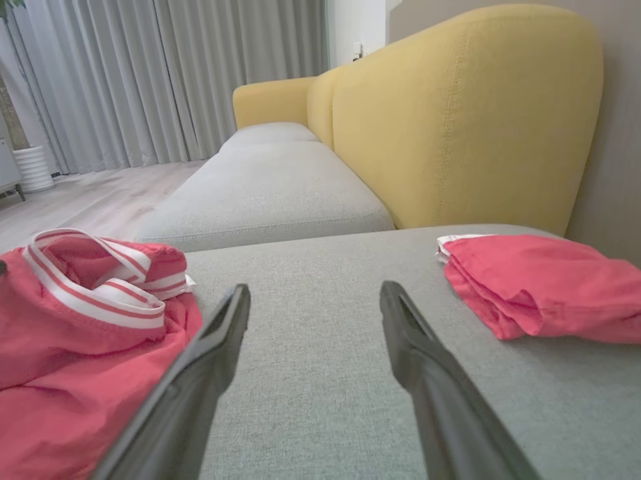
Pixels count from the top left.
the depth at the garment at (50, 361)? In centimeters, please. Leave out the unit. 20.8
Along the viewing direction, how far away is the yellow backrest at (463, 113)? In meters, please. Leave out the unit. 0.568
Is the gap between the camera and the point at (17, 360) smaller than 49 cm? yep
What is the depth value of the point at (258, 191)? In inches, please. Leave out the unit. 30.5
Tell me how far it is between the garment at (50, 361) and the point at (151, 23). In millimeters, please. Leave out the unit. 3949
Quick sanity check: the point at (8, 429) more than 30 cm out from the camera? nope
